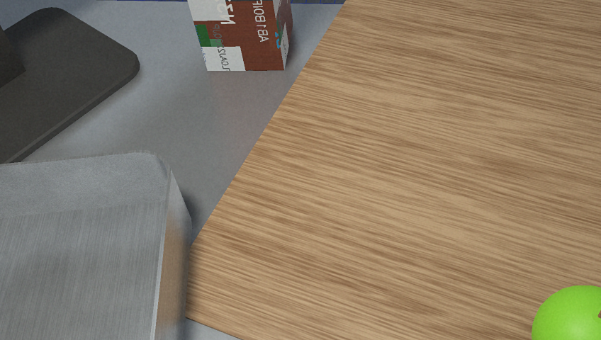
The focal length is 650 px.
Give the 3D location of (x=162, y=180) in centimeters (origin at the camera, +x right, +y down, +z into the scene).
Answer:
(-10.6, 0.8, 50.1)

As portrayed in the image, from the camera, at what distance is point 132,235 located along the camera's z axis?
509mm

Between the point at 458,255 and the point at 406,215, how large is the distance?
50 millimetres

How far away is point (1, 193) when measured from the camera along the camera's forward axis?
51.0cm

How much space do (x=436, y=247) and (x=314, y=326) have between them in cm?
10.6

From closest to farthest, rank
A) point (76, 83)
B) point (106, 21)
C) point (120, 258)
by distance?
point (120, 258)
point (76, 83)
point (106, 21)

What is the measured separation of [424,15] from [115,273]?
0.380 m

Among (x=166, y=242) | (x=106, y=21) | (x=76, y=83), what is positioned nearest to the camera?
(x=166, y=242)

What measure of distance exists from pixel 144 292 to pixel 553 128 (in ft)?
1.141

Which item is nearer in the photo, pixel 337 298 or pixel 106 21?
pixel 337 298

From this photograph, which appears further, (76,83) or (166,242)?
(76,83)

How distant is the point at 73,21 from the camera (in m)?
0.684

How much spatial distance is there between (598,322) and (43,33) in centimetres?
57.9

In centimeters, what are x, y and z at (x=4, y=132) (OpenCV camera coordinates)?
(-26.6, -3.3, 58.8)

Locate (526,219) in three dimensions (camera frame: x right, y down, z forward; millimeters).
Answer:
(166, 36, 481)

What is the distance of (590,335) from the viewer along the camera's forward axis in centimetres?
36.2

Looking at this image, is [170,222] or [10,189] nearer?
[170,222]

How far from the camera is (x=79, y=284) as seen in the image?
48.5 centimetres

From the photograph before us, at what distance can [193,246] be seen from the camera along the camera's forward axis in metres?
0.497

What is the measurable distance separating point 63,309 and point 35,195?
9.8 centimetres

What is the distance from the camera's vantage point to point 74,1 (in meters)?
0.725

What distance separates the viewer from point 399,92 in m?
0.578

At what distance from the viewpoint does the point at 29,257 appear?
19.91 inches
